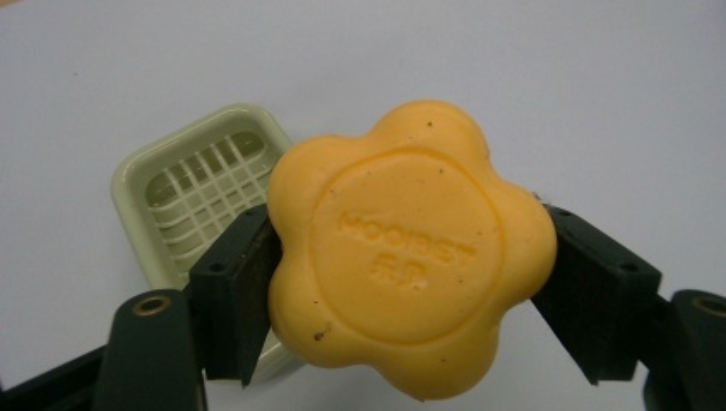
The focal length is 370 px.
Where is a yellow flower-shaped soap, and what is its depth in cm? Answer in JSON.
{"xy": [420, 244], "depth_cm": 6.9}
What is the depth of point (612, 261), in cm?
6.9
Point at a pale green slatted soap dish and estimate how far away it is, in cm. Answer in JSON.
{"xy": [190, 180], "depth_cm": 19.6}
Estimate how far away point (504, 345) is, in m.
0.18
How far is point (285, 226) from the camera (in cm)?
7.4
